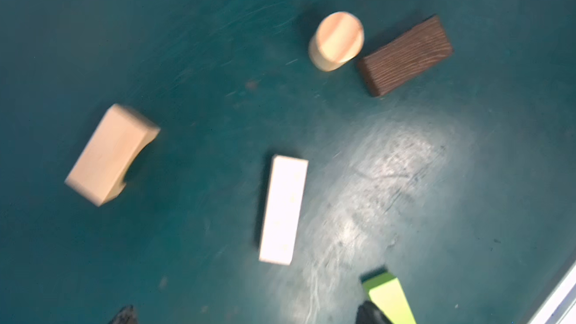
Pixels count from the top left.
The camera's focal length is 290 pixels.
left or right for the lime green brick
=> right
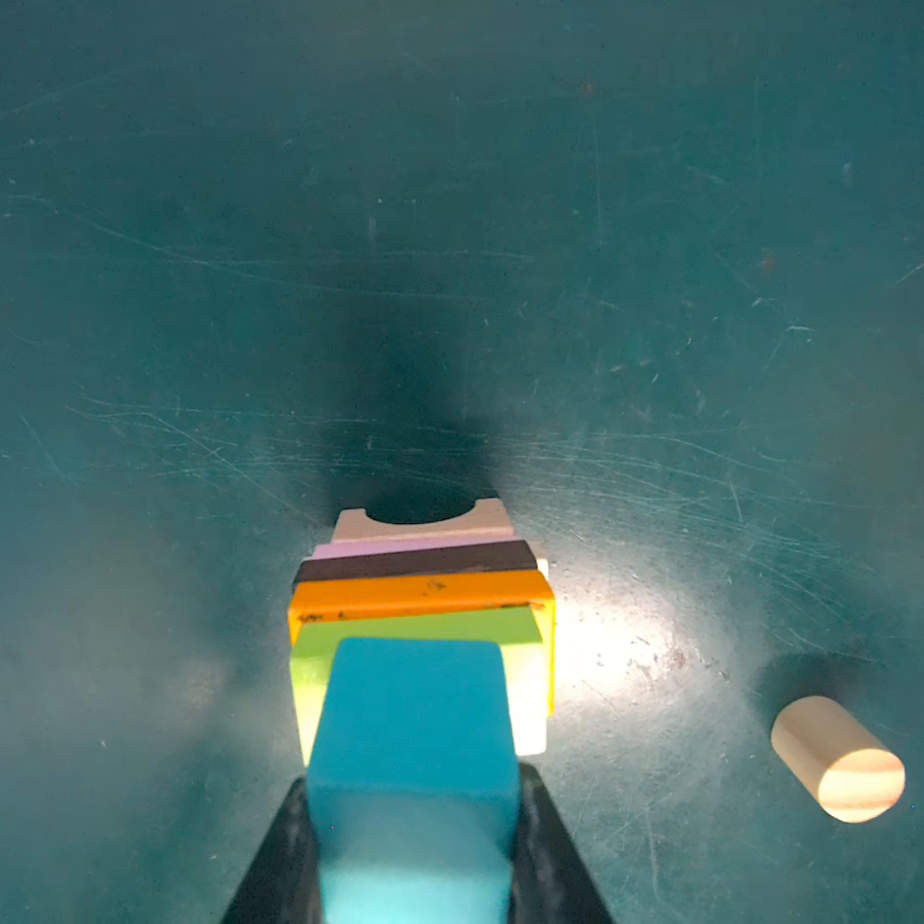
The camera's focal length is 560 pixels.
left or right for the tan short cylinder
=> right
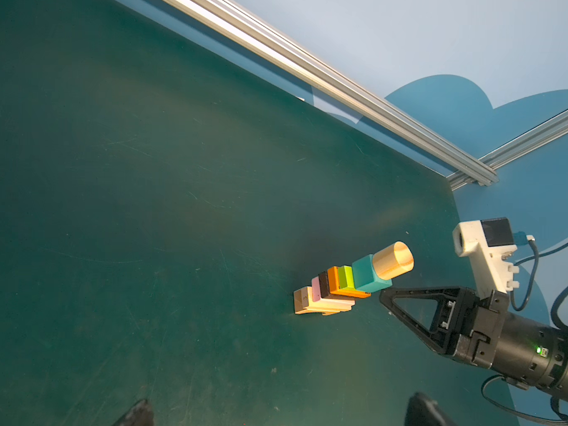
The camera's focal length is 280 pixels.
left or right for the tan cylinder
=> right
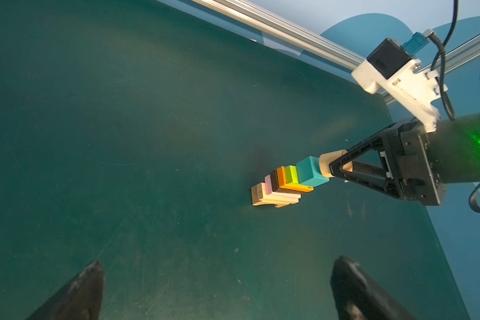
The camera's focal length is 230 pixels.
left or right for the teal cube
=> right
